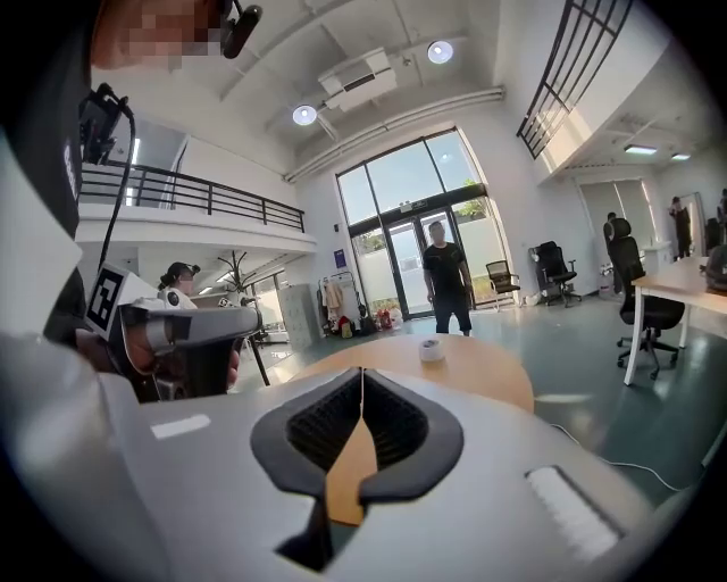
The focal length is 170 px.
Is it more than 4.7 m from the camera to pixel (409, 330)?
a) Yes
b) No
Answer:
b
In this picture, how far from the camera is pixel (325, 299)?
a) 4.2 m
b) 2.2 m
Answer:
a
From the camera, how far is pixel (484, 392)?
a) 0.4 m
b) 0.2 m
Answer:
a
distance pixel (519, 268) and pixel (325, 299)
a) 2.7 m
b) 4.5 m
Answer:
b
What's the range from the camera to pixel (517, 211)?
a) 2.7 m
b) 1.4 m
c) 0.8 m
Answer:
a
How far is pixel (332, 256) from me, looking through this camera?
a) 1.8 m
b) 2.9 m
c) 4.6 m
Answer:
c
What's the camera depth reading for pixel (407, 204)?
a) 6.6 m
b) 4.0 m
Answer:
b
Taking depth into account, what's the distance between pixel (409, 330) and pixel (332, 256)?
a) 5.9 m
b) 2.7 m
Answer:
b
